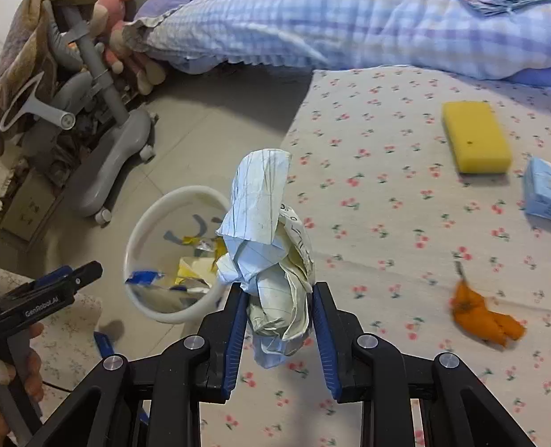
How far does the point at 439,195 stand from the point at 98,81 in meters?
1.270

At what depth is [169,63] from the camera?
4.110ft

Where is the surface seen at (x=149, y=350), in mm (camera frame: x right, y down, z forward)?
(-332, 334, 615)

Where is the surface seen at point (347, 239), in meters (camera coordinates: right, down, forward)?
(0.065, 0.014, 0.240)

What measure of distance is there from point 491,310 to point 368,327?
106mm

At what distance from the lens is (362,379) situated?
64 millimetres

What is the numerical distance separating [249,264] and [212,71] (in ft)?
4.388

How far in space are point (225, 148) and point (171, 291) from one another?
1.952ft

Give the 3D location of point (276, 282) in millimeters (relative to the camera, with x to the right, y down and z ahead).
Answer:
(0, 24, 110)

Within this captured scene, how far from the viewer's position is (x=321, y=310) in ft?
0.312

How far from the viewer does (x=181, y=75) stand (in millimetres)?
1391

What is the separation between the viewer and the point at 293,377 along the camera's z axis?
0.650 ft

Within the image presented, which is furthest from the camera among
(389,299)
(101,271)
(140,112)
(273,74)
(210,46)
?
(140,112)

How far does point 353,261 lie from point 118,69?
1.585 m

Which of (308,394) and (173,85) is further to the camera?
(173,85)

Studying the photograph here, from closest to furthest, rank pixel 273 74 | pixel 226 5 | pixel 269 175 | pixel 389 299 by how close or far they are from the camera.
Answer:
pixel 269 175, pixel 389 299, pixel 226 5, pixel 273 74

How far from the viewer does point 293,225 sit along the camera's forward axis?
0.114 m

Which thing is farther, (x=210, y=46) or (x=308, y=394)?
(x=210, y=46)

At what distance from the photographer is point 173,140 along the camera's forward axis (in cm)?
104.2

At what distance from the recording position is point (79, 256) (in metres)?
0.926

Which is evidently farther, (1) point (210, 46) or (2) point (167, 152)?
(2) point (167, 152)

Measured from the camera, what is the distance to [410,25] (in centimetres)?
29.9

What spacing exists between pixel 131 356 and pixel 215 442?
582mm
